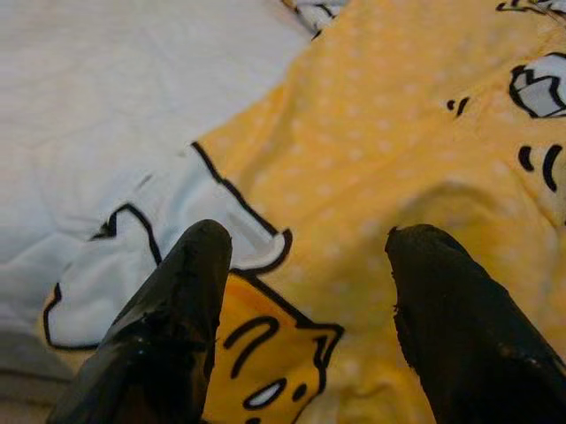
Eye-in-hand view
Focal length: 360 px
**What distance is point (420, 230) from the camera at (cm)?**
Its depth is about 9.7 cm.

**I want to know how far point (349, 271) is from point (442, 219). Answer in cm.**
They're about 5.9 cm apart.

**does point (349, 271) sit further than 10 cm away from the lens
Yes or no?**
yes

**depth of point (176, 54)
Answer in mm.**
Somewhere near 406 mm.

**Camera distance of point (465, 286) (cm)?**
Point (465, 286) sits about 7.0 cm away.

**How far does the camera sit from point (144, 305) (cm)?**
Somewhere near 6.4 cm.

